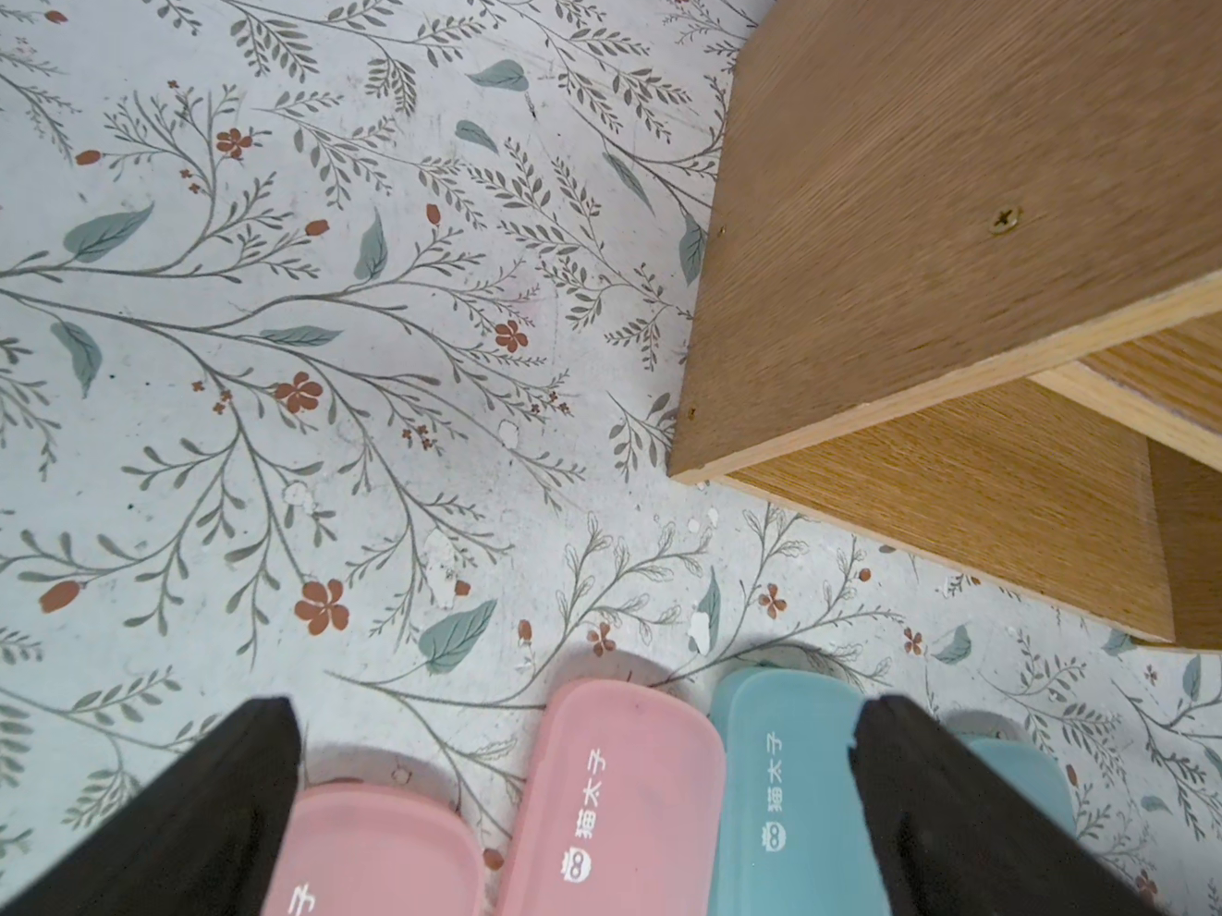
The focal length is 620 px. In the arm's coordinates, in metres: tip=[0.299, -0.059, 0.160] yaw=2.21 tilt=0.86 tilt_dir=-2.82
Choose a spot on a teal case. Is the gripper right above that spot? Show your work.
Teal case: pixel (799, 882)
Where the gripper would land: (451, 658)
Error right in the image: about 0.132 m
Error up in the image: about -0.074 m
Image right, in the arm's axes = (cos(yaw), sin(yaw)) = (cos(2.21), sin(2.21)) = (-0.597, 0.803)
Image up, in the arm's axes = (-sin(yaw), cos(yaw)) = (-0.803, -0.597)
Move = error right * image right + error up * image up = 0.132 * (-0.597, 0.803) + (-0.074) * (-0.803, -0.597) = (-0.019, 0.150) m
Goal = tip + move = (0.299, -0.059) + (-0.019, 0.150) = (0.280, 0.091) m
Length of the move = sqrt((-0.019)^2 + 0.150^2) = 0.151 m
Lined up (within 0.02 m)? 0.151 >= 0.02, so no
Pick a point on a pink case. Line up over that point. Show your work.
Pink case: pixel (627, 763)
Where the gripper would land: (451, 658)
Error right in the image: about 0.063 m
Error up in the image: about -0.033 m
Image right, in the arm's axes = (cos(yaw), sin(yaw)) = (cos(2.21), sin(2.21)) = (-0.597, 0.803)
Image up, in the arm's axes = (-sin(yaw), cos(yaw)) = (-0.803, -0.597)
Move = error right * image right + error up * image up = 0.063 * (-0.597, 0.803) + (-0.033) * (-0.803, -0.597) = (-0.011, 0.070) m
Goal = tip + move = (0.299, -0.059) + (-0.011, 0.070) = (0.288, 0.011) m
Length of the move = sqrt((-0.011)^2 + 0.070^2) = 0.071 m
Already lined up (within 0.02 m)? 0.071 >= 0.02, so no
